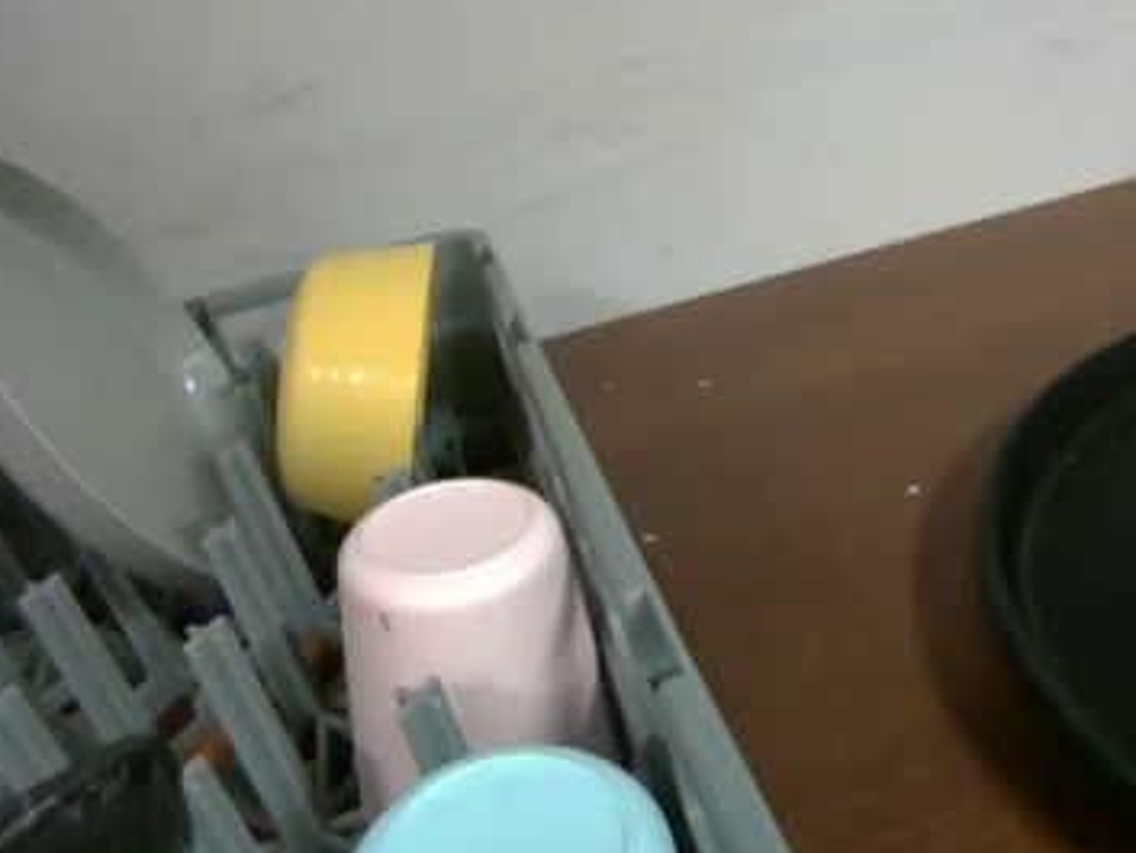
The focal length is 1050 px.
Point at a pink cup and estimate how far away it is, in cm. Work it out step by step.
Location: (465, 616)
Edge pixels: (349, 662), (584, 610)
Apparent size = √((584 - 349)² + (662 - 610)²) = 241 px
Physical size ≈ 5.9 cm
Depth = focal length × physical size / apparent size = 1050 × 5.9 / 241 = 25.7 cm
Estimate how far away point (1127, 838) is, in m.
0.275
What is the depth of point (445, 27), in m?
0.545
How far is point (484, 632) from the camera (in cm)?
24.9
